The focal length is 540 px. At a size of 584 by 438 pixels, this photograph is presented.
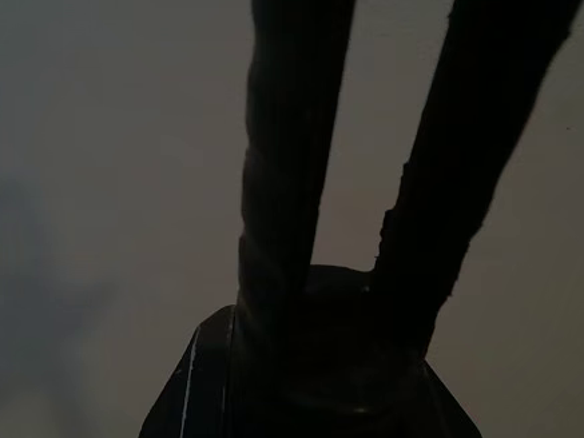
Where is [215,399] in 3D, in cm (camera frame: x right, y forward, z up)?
(-1.0, 7.2, -2.4)

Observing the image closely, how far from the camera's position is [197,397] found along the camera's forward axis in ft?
0.23

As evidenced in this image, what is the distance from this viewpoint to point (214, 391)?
0.07 m

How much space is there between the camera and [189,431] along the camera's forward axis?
67 millimetres

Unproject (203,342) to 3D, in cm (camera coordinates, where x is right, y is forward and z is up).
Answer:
(-1.3, 7.8, -1.8)

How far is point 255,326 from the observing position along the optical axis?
64mm

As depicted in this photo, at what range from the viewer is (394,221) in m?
0.06

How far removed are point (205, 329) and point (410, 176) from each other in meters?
0.04

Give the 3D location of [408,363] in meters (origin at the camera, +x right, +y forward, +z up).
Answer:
(0.014, 0.069, -0.018)

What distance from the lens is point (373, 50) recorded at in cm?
15.0

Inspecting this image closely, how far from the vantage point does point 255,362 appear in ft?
0.21

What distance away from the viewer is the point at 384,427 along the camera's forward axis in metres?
0.07

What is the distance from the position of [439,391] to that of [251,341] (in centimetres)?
3.1

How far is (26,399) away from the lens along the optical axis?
327 mm
